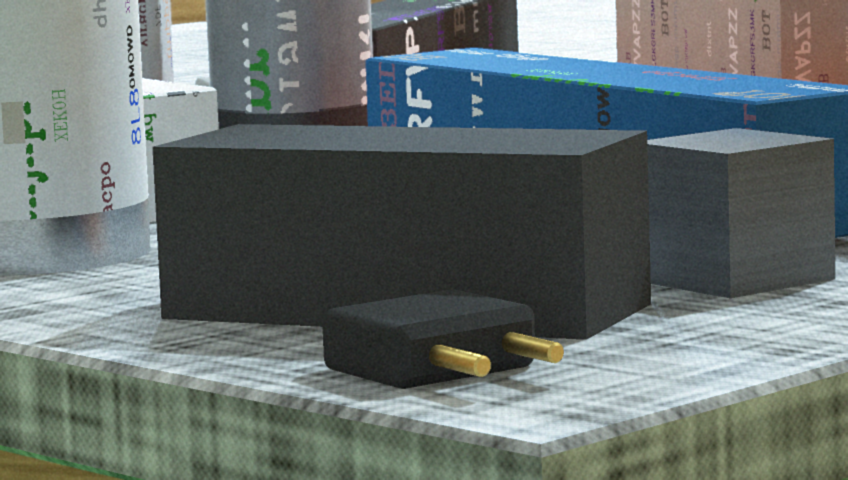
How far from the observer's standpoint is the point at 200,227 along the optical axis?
0.66 metres

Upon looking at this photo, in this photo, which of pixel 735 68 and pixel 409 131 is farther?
pixel 735 68

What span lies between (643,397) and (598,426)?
27 millimetres

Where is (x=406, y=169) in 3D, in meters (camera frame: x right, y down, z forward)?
(-0.004, -0.016, 0.632)

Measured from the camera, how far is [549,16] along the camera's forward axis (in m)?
1.53

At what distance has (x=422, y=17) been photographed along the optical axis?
1078mm

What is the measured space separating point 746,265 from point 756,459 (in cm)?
10.8

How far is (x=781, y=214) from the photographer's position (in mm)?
671

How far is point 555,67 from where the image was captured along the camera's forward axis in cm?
81.7

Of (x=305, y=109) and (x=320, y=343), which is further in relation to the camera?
(x=305, y=109)

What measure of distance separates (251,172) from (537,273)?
0.07m

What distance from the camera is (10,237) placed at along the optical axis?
73.4 cm

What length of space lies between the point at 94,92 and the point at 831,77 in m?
0.33

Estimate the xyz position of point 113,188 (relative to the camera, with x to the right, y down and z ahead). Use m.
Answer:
(-0.084, -0.014, 0.745)

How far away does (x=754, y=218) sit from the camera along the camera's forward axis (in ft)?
2.19

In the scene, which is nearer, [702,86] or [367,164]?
[367,164]

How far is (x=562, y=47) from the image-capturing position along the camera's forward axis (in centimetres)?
134.2
